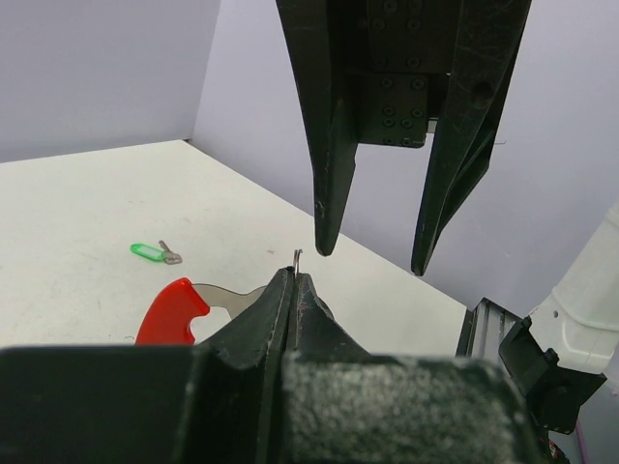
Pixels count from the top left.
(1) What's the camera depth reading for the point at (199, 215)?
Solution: Around 24.9 inches.
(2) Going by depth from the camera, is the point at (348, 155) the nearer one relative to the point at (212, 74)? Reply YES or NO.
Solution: YES.
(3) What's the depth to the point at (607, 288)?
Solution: Around 12.8 inches.
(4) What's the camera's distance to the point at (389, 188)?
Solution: Around 28.9 inches.
